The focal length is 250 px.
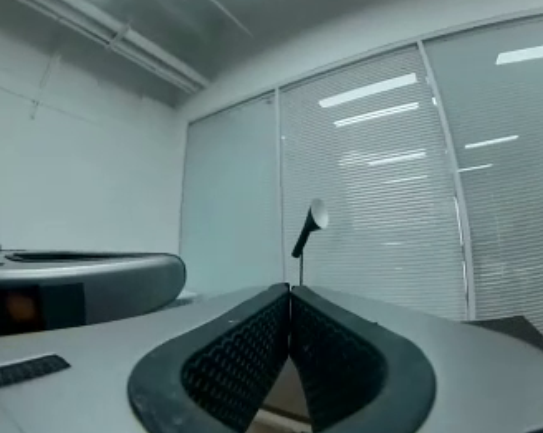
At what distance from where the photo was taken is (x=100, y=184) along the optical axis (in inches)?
70.89

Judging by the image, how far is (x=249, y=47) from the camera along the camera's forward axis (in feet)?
6.361

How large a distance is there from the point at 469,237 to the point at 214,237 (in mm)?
1705

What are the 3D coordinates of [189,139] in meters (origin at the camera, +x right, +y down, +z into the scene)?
(-0.801, -0.718, 2.272)

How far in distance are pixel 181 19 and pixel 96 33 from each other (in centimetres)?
87.6

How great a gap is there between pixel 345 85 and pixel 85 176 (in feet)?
6.761

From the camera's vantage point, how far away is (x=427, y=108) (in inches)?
45.76

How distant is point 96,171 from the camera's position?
178.4cm

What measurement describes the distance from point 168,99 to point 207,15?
100.8cm

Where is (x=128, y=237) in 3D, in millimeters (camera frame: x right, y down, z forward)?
(-1170, 203, 1950)

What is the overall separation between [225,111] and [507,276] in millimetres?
2262

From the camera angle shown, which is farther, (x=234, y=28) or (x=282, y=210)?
(x=234, y=28)

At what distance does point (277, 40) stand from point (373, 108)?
110.6 centimetres

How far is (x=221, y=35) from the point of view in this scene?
218.0 centimetres

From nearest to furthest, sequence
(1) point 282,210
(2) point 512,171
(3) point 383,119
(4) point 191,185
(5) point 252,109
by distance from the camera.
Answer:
(2) point 512,171 → (3) point 383,119 → (1) point 282,210 → (5) point 252,109 → (4) point 191,185

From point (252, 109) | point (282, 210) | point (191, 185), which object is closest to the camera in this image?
point (282, 210)

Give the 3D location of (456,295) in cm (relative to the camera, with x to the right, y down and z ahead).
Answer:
(90.9, 43.6, 108.4)

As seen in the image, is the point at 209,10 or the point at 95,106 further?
the point at 209,10

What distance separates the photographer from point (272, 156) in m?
1.735

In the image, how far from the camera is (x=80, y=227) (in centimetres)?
167.2

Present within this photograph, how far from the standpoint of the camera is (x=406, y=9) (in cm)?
117.9

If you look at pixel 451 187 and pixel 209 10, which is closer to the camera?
pixel 451 187

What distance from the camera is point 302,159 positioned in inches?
63.48
